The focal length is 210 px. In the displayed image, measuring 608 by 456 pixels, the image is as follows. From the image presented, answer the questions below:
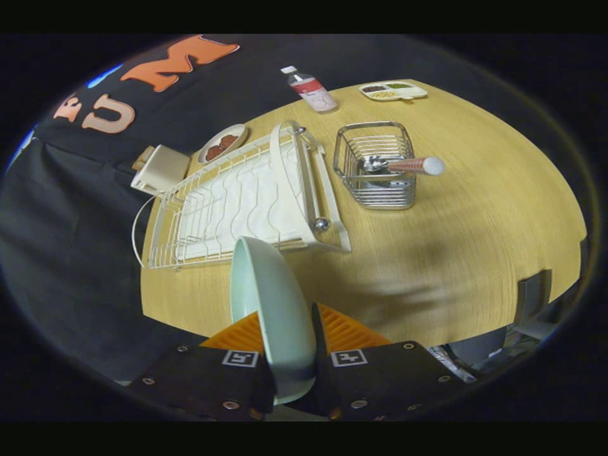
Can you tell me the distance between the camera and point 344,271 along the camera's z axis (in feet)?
0.882

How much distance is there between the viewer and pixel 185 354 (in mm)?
63

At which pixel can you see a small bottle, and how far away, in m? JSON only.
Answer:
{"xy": [310, 88], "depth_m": 0.344}

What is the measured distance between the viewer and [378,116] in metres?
0.323

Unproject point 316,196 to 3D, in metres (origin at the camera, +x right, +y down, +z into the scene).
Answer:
(0.021, -0.056, 0.320)

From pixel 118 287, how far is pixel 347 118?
1277 mm

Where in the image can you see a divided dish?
(392, 90)

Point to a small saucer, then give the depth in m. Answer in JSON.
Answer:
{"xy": [222, 144], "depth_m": 0.524}

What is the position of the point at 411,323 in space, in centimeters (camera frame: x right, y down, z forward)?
(13.7, 13.3, 20.6)

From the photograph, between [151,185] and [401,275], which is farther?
[151,185]

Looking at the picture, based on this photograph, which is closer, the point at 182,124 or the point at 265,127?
the point at 265,127

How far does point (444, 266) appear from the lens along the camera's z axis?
0.210m

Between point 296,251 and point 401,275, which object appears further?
point 296,251

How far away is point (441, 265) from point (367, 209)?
0.437ft

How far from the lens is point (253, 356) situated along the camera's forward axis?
0.228 feet

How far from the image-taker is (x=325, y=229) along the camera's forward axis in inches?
8.34

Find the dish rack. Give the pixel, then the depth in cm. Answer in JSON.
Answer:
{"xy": [239, 202], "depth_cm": 39.5}

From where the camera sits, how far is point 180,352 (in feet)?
0.208

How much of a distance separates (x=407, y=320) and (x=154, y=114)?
0.979 metres

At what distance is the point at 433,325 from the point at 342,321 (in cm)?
17.4

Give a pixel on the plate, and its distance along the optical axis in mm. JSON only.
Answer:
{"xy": [271, 310], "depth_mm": 92}

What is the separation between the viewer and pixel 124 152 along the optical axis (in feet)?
2.098
